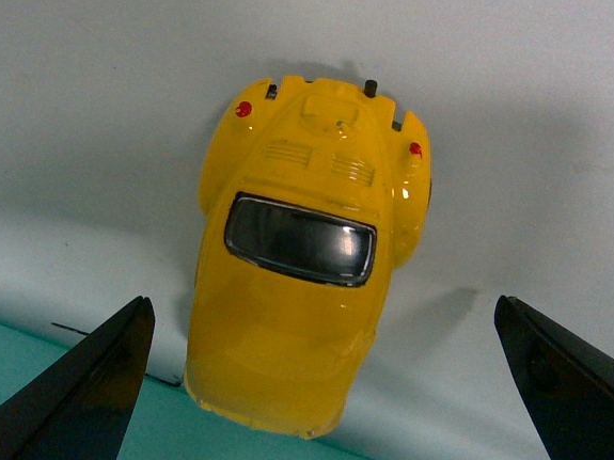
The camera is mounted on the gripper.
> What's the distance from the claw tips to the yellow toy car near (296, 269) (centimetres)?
3.0 cm
